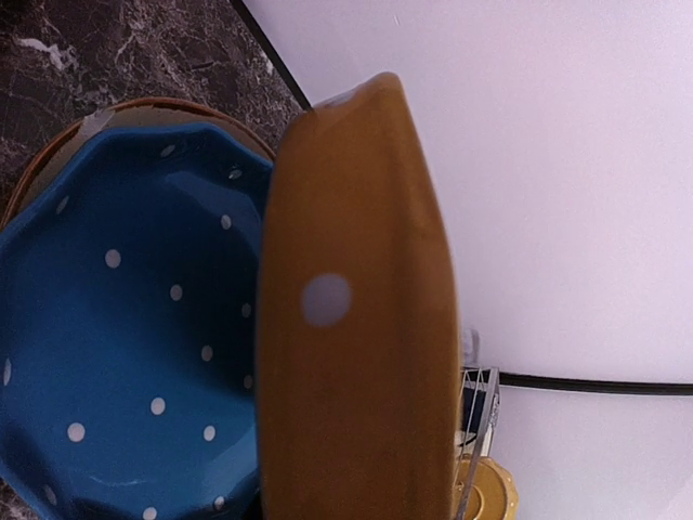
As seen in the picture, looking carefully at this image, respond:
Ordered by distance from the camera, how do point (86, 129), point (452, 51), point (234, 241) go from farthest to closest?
point (452, 51)
point (234, 241)
point (86, 129)

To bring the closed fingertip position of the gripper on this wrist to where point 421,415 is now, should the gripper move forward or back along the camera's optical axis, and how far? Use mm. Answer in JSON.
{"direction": "back", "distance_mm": 34}

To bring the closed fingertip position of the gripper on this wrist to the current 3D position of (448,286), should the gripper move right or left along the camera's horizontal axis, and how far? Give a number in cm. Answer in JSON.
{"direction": "right", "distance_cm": 1.7}

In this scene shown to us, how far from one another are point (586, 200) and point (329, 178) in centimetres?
32.9

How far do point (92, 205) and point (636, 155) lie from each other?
1.181 feet

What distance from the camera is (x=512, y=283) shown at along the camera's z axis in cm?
48.4

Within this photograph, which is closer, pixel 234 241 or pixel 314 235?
pixel 314 235

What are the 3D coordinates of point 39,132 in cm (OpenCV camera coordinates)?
(-11.8, -5.1, 10.9)

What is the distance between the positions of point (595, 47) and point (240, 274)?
0.259 m

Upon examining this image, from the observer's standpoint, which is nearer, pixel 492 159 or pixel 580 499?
pixel 492 159

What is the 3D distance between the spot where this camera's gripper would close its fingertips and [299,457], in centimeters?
3.6

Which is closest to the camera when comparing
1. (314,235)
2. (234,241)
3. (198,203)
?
(314,235)

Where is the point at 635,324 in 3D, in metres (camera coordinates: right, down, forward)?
(0.504, 0.107, 0.483)

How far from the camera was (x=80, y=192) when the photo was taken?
0.101m

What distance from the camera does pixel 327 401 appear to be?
64 mm

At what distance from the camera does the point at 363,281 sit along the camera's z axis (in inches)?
2.68

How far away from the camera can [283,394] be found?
0.218ft

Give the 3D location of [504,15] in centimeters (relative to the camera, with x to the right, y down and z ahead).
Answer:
(10.4, -15.4, 18.2)

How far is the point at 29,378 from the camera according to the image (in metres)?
0.083

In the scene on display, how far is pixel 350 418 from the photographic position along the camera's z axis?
0.202ft

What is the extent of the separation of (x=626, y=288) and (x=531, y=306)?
0.161m

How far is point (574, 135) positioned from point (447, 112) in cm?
10.6

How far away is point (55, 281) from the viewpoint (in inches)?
3.78

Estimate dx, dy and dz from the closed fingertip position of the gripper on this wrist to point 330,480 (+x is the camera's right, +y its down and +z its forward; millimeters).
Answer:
(-4, -14, -33)

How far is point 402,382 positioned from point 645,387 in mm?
1138

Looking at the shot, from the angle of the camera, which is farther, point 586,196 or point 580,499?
point 580,499

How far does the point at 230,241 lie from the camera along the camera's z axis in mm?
171
